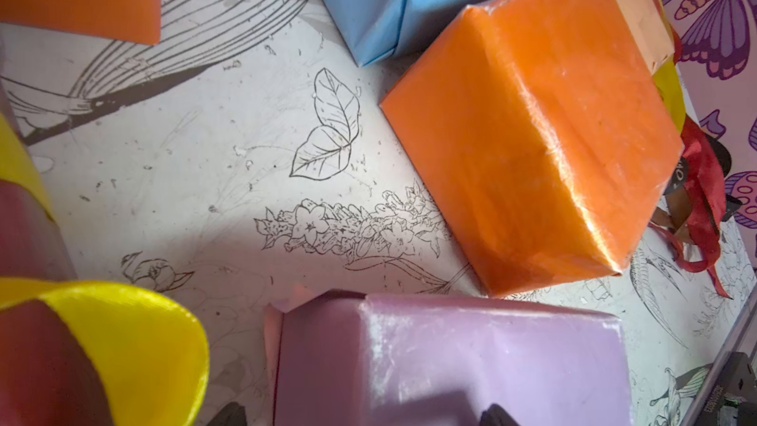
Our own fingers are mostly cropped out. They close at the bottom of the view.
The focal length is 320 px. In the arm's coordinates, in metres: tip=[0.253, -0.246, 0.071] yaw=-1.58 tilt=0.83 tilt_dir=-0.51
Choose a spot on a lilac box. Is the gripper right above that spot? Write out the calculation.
Lilac box: at (441, 356)
Going straight down, the gripper lands at: (364, 422)
Offset right in the picture ≈ 0.017 m
Offset up in the picture ≈ 0.018 m
Picture right, in the arm's axes = (cos(yaw), sin(yaw)) = (cos(-1.58), sin(-1.58)) = (-0.009, -1.000)
Picture up, in the arm's axes = (-sin(yaw), cos(yaw)) = (1.000, -0.009)
Move = offset right · picture right + offset up · picture up = 0.017 · (-0.009, -1.000) + 0.018 · (1.000, -0.009) = (0.018, -0.017) m
Goal = tip + move = (0.253, -0.246) + (0.018, -0.017) = (0.271, -0.263) m
Distance to move = √(0.018² + (-0.017)²) = 0.025 m
Lined up (within 0.02 m)? 0.025 ≥ 0.02, so no
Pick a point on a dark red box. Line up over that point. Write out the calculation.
Dark red box: at (6, 385)
Going straight down, the gripper lands at: (364, 422)
Offset right in the picture ≈ -0.076 m
Offset up in the picture ≈ 0.017 m
Picture right, in the arm's axes = (cos(yaw), sin(yaw)) = (cos(-1.58), sin(-1.58)) = (-0.009, -1.000)
Picture up, in the arm's axes = (-sin(yaw), cos(yaw)) = (1.000, -0.009)
Move = offset right · picture right + offset up · picture up = -0.076 · (-0.009, -1.000) + 0.017 · (1.000, -0.009) = (0.018, 0.076) m
Goal = tip + move = (0.253, -0.246) + (0.018, 0.076) = (0.271, -0.170) m
Distance to move = √(0.018² + 0.076²) = 0.078 m
Lined up before moving (within 0.02 m)? 0.078 ≥ 0.02, so no
